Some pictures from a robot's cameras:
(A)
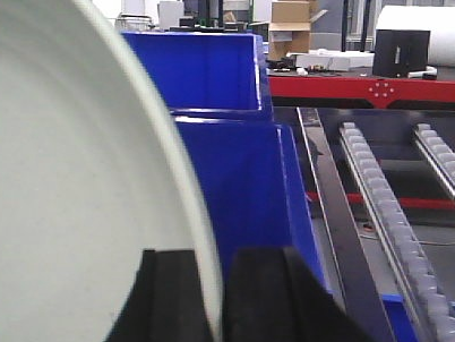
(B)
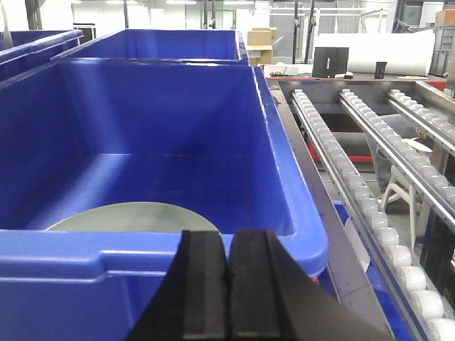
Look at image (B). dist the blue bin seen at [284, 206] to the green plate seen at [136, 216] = 0.266 meters.
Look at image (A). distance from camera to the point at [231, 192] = 0.650 meters.
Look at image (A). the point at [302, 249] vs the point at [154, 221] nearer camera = The point at [154, 221].
